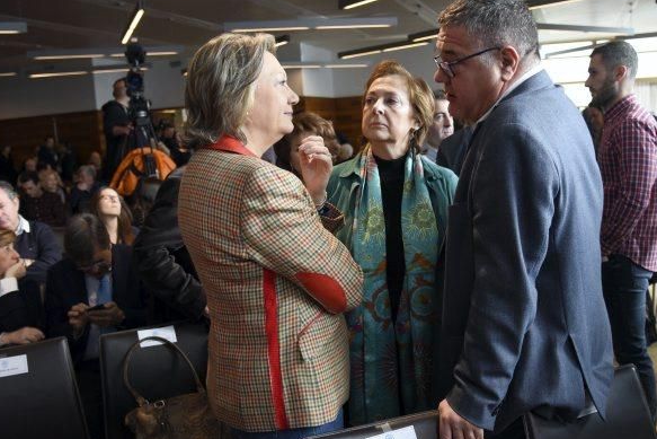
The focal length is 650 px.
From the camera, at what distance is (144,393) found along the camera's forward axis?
2.10 meters

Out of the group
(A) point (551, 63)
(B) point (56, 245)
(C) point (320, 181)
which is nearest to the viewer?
(C) point (320, 181)

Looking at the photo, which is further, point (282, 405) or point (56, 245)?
point (56, 245)

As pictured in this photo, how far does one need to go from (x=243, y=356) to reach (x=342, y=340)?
0.24m

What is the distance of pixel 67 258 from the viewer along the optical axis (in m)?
2.77

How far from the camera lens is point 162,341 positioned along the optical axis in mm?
2098

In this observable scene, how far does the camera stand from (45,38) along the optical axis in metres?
12.1

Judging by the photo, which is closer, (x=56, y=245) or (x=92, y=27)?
(x=56, y=245)

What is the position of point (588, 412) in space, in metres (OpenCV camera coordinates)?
(0.58, 0.43, 1.42)

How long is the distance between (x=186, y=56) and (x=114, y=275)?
14584 millimetres

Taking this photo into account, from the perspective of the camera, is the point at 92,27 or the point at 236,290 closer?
the point at 236,290

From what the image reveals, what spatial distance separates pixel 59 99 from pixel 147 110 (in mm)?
12700

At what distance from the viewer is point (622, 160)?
2614 millimetres

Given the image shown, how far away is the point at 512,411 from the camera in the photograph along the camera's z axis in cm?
132

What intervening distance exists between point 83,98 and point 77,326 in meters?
15.1

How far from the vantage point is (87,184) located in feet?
23.2

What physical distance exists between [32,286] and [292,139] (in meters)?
1.26

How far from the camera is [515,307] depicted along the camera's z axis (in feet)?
4.03

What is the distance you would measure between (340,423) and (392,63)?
1034 mm

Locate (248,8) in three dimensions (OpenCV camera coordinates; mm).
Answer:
(-1246, -3299, 10183)

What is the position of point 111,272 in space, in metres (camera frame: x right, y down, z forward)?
(-0.90, 0.22, 2.74)

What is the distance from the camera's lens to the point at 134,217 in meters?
3.85

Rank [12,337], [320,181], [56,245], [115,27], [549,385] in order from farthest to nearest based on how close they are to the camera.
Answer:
[115,27]
[56,245]
[12,337]
[320,181]
[549,385]
